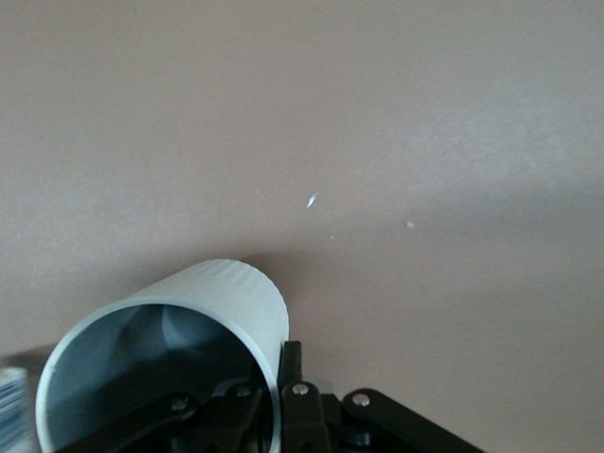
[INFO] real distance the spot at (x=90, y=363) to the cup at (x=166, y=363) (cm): 5.1
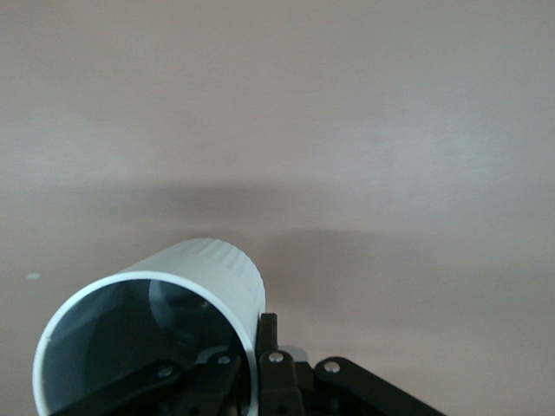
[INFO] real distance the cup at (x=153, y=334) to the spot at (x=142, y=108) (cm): 18.4
